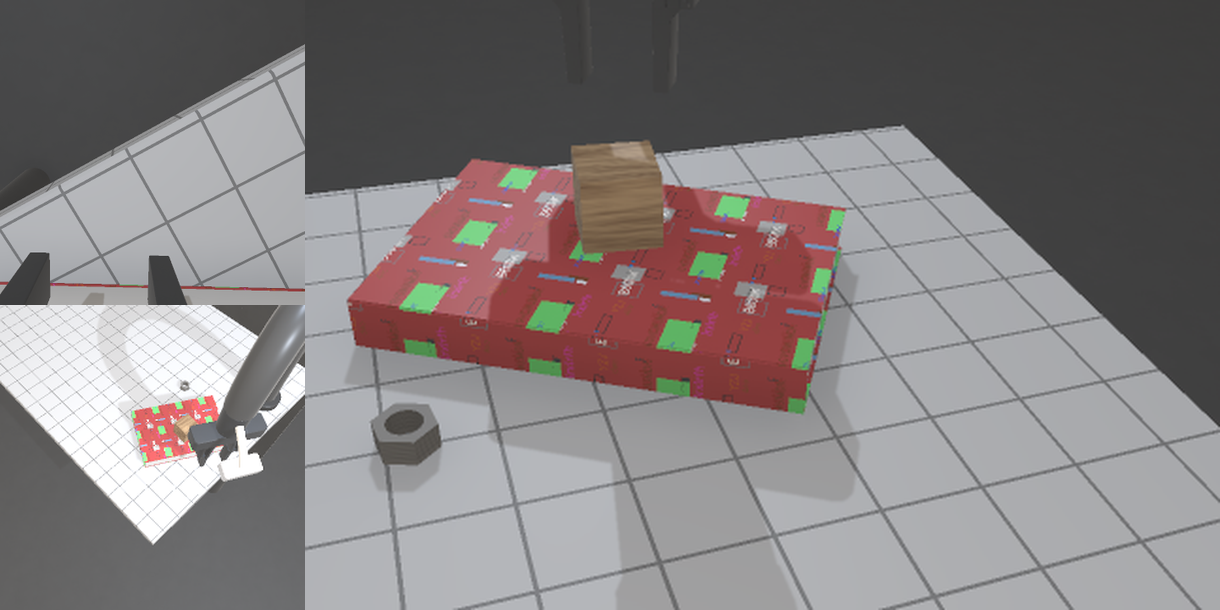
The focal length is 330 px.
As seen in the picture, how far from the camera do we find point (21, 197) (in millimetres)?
681

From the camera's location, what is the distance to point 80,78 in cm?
86.6

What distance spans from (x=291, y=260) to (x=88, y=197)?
0.140 meters

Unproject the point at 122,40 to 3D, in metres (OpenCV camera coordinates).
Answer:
(-0.080, -0.294, 0.859)

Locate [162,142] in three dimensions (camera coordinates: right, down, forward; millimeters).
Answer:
(6, -6, 206)

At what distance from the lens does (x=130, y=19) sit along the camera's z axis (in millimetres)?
852

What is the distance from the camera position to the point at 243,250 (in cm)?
22.5

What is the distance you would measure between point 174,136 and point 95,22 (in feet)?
2.411

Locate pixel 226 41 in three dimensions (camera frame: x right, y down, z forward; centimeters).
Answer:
(19.0, -28.8, 88.7)

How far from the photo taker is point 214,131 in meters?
0.208

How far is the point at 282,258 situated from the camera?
22.8 cm

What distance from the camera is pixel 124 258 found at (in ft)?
0.714

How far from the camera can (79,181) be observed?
0.674 feet

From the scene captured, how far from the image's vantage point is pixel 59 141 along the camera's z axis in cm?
89.0
